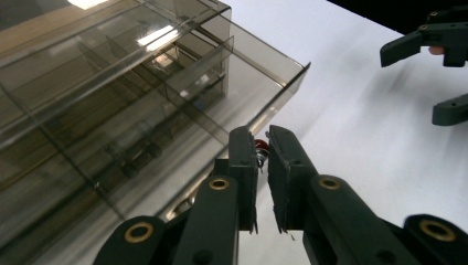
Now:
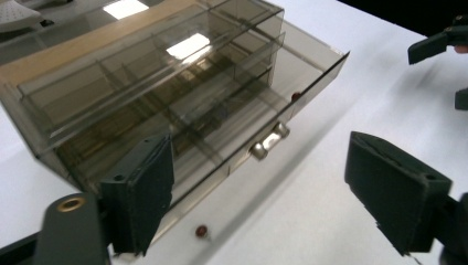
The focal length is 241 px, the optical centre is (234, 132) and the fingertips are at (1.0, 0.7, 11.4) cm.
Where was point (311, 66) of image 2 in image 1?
[269, 78]
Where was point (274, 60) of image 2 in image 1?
[226, 66]
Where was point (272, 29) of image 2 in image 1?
[219, 30]
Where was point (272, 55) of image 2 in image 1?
[222, 62]
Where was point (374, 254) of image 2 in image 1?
out of view
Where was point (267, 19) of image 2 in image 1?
[212, 18]
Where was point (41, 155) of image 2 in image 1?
out of view
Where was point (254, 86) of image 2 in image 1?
[204, 99]
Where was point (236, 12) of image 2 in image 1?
[176, 8]
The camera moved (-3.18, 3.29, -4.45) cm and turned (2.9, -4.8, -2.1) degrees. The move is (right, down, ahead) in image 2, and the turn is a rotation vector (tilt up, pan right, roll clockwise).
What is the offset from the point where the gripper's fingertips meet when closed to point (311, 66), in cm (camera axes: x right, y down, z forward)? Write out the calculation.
Match in image 1: (269, 78)
Lens distortion: small
Corrected for the turn = (269, 78) rotated by (-2.9, 4.8, 2.1) degrees = (291, 92)
Disparity in y = 92 - 66 = 26 px
Pixels from centre = 92 - 132 = -40 px
Depth = (focal length * move down - pixels from centre * move ahead) / disparity = (241 * 3.29 - (-40) * (-4.45)) / 26 = (792.89 - 178) / 26 = 614.89 / 26 = 23.6 cm
Right of the camera = (x - centre x) * depth / focal length = (311 - 234) * 23.6 / 241 = 7.5 cm
Down from the camera = (y - centre y) * depth / focal length = (66 - 132) * 23.6 / 241 = -6.5 cm
Offset = (right, down, depth) - fingertips = (7.5, -6.5, 23.6) - (1.0, 0.7, 11.4) = (6.5, -7.2, 12.2) cm
Between the fingers? no
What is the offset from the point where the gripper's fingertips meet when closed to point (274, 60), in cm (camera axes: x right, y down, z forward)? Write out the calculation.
Match in image 1: (226, 66)
Lens distortion: small
Corrected for the turn = (226, 66) rotated by (-2.9, 4.8, 2.1) degrees = (248, 79)
Disparity in x = 248 - 274 = -26 px
Pixels from centre = 248 - 234 = 14 px
Depth = (focal length * move right - pixels from centre * move ahead) / disparity = (241 * (-3.18) - 14 * (-4.45)) / (-26) = (-766.38 - (-62.3)) / (-26) = -704.08 / (-26) = 27.1 cm
Right of the camera = (x - centre x) * depth / focal length = (274 - 234) * 27.1 / 241 = 4.5 cm
Down from the camera = (y - centre y) * depth / focal length = (60 - 132) * 27.1 / 241 = -8.1 cm
Offset = (right, down, depth) - fingertips = (4.5, -8.1, 27.1) - (1.0, 0.7, 11.4) = (3.5, -8.8, 15.7) cm
Between the fingers? no
